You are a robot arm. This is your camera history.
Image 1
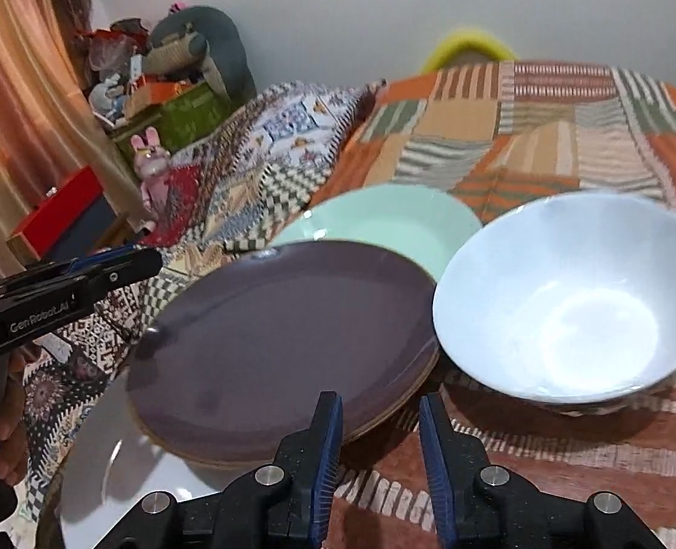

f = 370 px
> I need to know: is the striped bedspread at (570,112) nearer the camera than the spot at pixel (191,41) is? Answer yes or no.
yes
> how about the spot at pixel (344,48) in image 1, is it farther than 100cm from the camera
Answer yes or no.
yes
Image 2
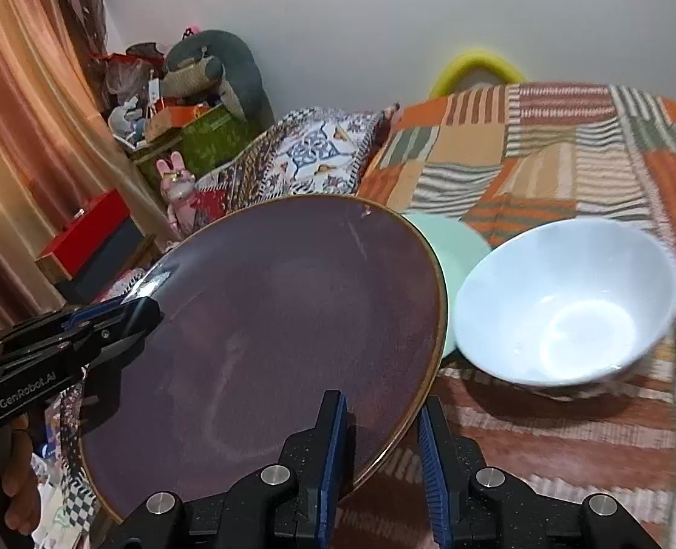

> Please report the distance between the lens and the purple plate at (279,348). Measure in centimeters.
about 17.2cm
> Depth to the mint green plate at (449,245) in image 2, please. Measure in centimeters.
about 32.4cm
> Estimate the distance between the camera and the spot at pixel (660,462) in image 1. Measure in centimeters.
about 10.0cm
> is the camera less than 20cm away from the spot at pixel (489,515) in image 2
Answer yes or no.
yes
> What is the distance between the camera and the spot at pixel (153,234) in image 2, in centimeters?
about 101.1cm
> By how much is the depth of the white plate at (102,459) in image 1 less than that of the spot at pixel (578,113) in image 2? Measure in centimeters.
29.0cm
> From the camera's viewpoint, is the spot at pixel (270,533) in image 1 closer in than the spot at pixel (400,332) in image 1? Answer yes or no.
yes
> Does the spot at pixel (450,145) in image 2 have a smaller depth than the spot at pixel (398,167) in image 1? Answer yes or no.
no
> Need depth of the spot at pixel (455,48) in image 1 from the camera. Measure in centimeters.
about 114.4cm
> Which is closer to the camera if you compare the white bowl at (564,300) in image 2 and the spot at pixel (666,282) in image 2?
the spot at pixel (666,282) in image 2
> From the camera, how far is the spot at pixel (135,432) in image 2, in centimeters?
about 15.2cm
